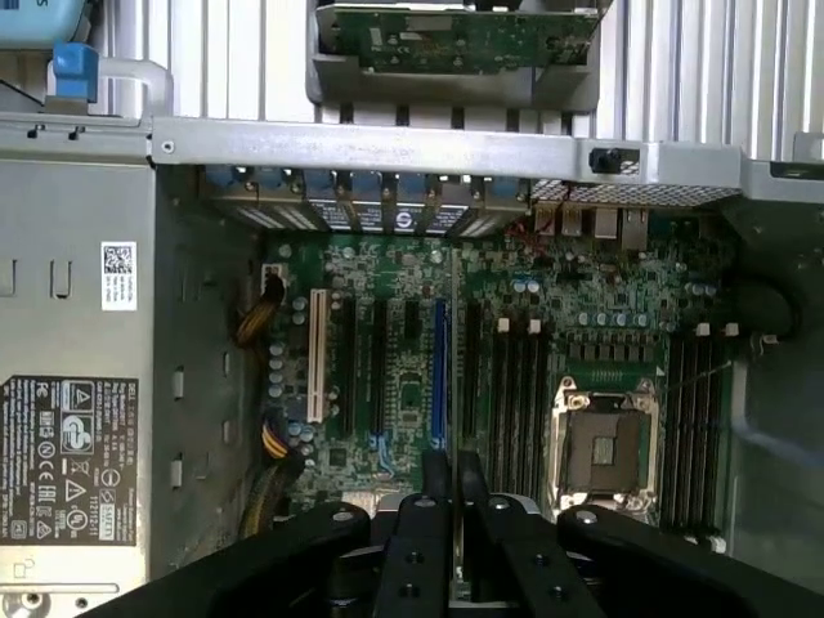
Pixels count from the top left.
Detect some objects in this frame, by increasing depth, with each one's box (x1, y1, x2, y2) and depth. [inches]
- light blue plastic object: [53, 42, 99, 103]; 7.3 in
- green circuit board: [327, 6, 600, 75]; 11.9 in
- black RAM slot: [340, 297, 358, 436]; 13.2 in
- black RAM slot: [370, 299, 389, 435]; 13.2 in
- black RAM slot: [404, 300, 421, 341]; 13.2 in
- black RAM slot: [462, 303, 483, 439]; 13.3 in
- blue expansion slot: [430, 300, 448, 449]; 13.3 in
- black RAM slot: [489, 333, 510, 492]; 13.3 in
- black RAM slot: [528, 333, 548, 503]; 13.3 in
- black RAM slot: [502, 322, 523, 492]; 13.4 in
- black RAM slot: [514, 335, 538, 496]; 13.5 in
- CPU socket: [547, 376, 659, 520]; 13.5 in
- green circuit board: [267, 216, 735, 510]; 13.5 in
- black RAM slot: [700, 341, 725, 530]; 13.6 in
- black RAM slot: [688, 337, 712, 529]; 13.7 in
- black RAM slot: [659, 336, 685, 529]; 13.7 in

